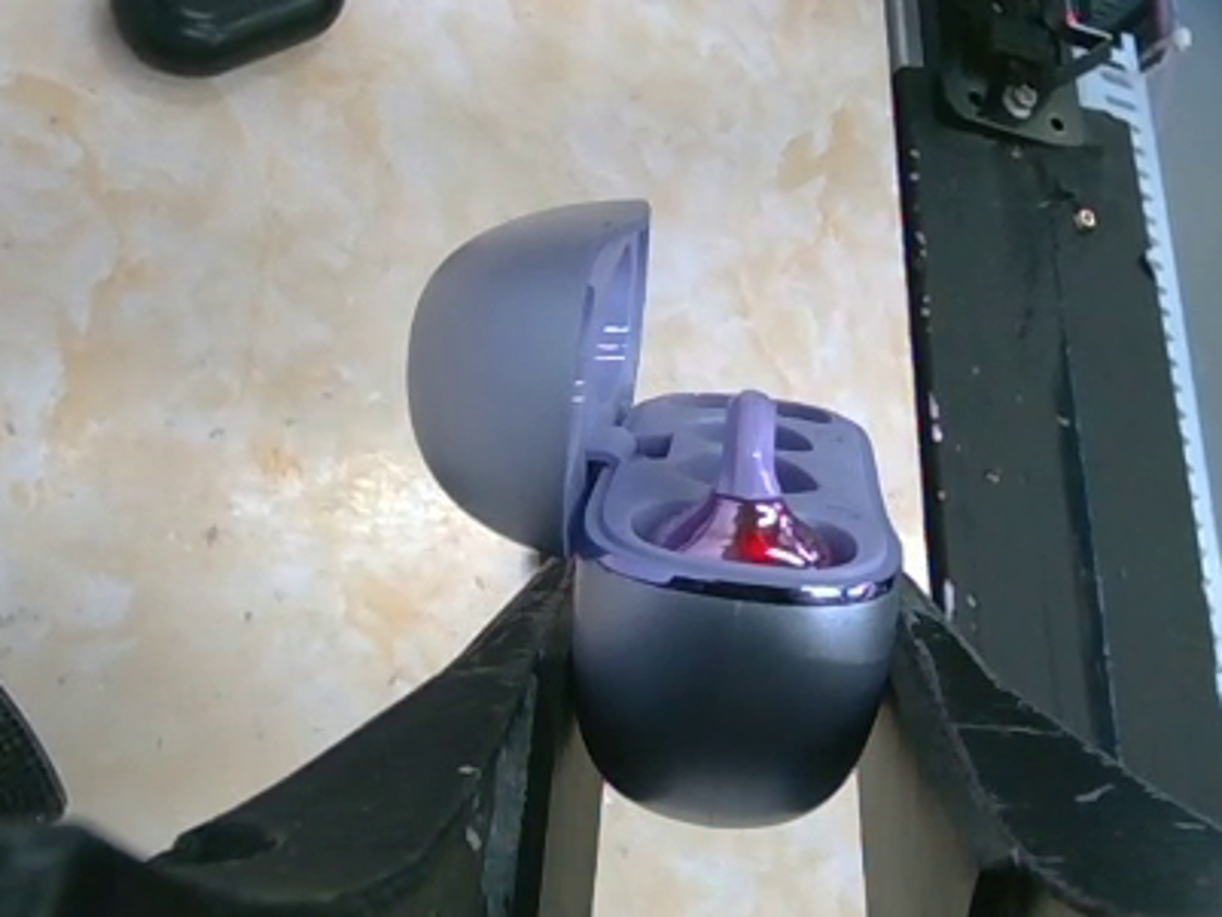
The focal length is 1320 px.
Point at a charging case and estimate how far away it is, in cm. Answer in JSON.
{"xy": [726, 653], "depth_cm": 10.0}
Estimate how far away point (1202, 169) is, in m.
0.569
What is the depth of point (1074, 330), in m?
0.497
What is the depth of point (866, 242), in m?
0.469
